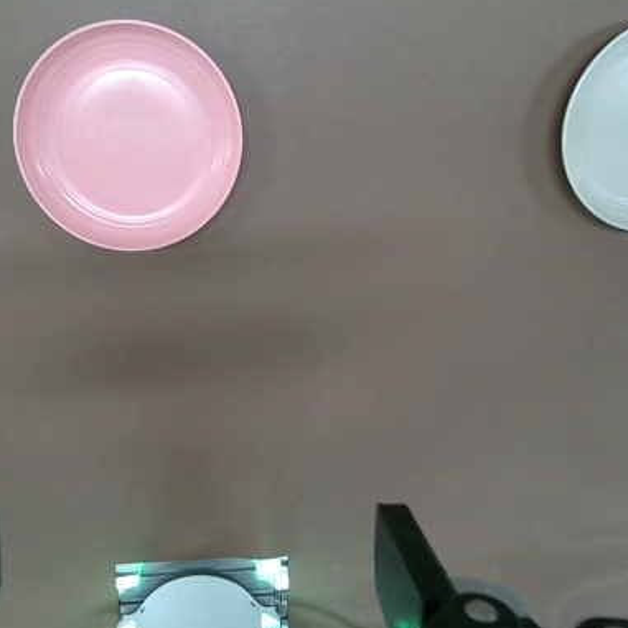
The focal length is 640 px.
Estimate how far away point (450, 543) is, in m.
0.725
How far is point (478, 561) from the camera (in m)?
0.735
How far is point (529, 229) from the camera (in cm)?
62.0
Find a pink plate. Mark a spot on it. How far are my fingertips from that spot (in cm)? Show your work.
Where the fingertips would meet: pixel (189, 519), depth ≈ 16.4 cm
Pink plate: pixel (127, 112), depth ≈ 56.8 cm
Ahead = object depth - fingertip depth = 56.8 - 16.4 = 40.4 cm
Right of the fingertips ≈ -8.0 cm
Down from the fingertips ≈ -20.9 cm
Distance = √(ahead² + right² + down²) = √(40.4² + (-8.0)² + (-20.9)²) = 46.2 cm
